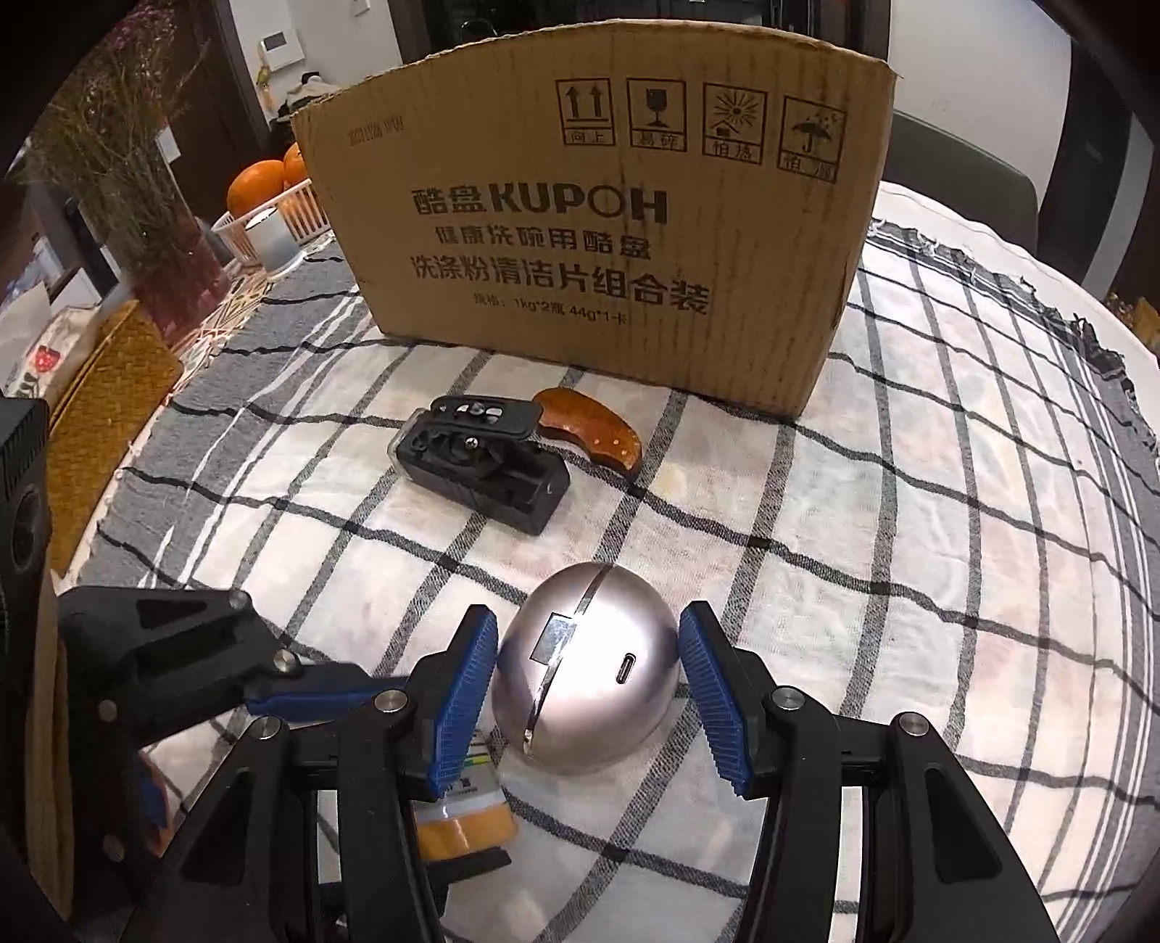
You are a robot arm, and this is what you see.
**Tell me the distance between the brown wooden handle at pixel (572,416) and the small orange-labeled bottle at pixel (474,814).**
Roughly 14.5 cm.

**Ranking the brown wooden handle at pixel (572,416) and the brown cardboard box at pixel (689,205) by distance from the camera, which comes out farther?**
The brown wooden handle.

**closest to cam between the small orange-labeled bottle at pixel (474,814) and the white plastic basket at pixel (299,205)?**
The small orange-labeled bottle.

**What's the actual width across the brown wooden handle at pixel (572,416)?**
Roughly 2.0 cm.

